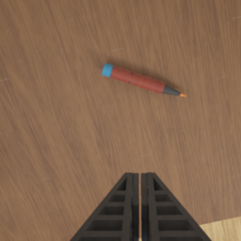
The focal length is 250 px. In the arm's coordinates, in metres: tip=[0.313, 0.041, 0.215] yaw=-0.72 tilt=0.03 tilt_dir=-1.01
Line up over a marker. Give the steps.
Marker: at (138, 80)
Spot straight below the gripper: (134, 81)
Offset right in the image ≈ 0.006 m
Offset up in the image ≈ 0.002 m
Image right, in the arm's axes = (cos(yaw), sin(yaw)) = (cos(-0.72), sin(-0.72)) = (0.752, -0.659)
Image up, in the arm's axes = (-sin(yaw), cos(yaw)) = (0.659, 0.752)
Move = offset right × image right + offset up × image up = 0.006 × (0.752, -0.659) + 0.002 × (0.659, 0.752) = (0.006, -0.002) m
New position = tip + move = (0.313, 0.041) + (0.006, -0.002) = (0.319, 0.039) m
Distance to move = √(0.006² + (-0.002)²) = 0.006 m
Lined up to begin with (within 0.02 m)? 0.006 < 0.02, so yes
